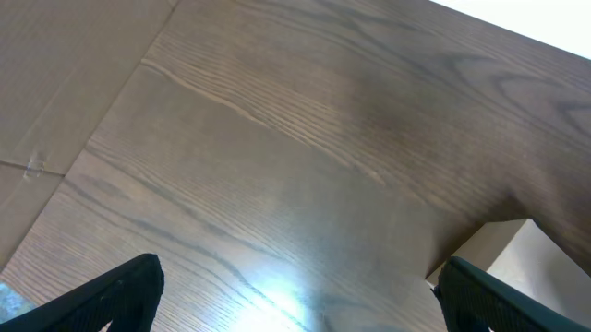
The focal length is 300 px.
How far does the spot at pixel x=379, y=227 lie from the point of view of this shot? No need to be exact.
around 19 in

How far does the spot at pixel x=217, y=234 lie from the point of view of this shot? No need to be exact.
around 20 in

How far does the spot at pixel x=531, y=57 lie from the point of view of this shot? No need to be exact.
around 20 in

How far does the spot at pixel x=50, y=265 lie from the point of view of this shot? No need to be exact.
around 20 in

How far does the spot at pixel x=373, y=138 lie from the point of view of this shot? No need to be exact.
around 20 in

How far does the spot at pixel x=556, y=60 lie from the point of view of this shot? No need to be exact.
around 20 in

